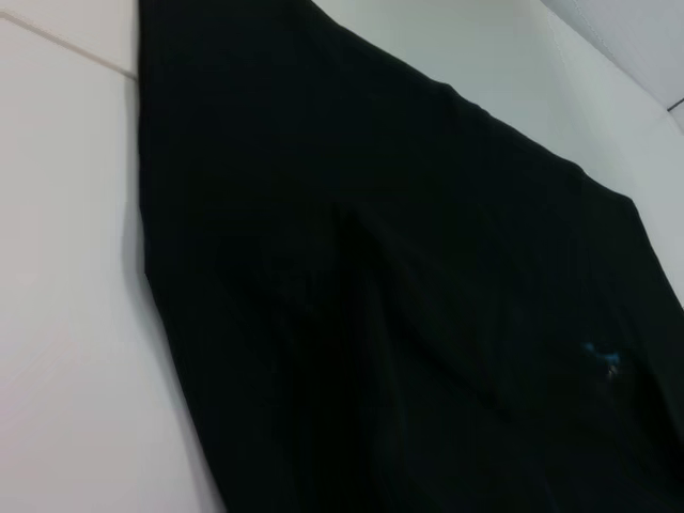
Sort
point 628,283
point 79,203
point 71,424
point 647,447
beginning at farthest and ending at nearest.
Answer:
point 628,283
point 647,447
point 79,203
point 71,424

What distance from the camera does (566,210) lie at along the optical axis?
536 millimetres

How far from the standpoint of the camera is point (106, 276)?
8.86 inches

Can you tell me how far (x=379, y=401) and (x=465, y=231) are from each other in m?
0.176

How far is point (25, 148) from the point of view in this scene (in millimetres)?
233

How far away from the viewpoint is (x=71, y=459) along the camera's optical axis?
0.185 m

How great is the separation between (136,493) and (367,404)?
9.8cm

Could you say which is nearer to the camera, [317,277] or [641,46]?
[317,277]

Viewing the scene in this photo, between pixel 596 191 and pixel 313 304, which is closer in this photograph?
pixel 313 304

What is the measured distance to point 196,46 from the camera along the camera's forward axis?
0.327m

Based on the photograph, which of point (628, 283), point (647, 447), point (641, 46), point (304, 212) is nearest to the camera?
point (304, 212)

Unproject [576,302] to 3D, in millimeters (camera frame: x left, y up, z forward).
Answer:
(-167, -30, 452)

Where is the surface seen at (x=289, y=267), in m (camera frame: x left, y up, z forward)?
(0.019, -0.003, 0.276)

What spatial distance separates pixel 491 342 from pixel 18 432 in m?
0.229

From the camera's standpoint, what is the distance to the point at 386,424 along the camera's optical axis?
256mm

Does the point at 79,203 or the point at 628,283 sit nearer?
the point at 79,203

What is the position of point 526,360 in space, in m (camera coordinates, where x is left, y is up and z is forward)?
(-0.105, -0.055, 0.359)

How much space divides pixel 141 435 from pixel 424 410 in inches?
5.08

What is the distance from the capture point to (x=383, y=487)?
241 millimetres

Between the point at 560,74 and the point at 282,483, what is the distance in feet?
2.212

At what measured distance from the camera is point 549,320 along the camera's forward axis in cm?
41.1

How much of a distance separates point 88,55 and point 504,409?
0.825ft

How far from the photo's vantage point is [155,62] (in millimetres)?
301
